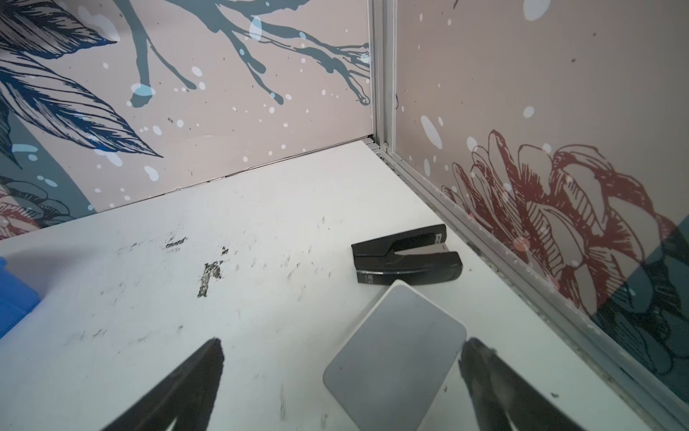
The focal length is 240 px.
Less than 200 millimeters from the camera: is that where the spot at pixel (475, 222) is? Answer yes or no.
no
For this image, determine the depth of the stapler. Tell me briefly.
Approximately 229 millimeters.
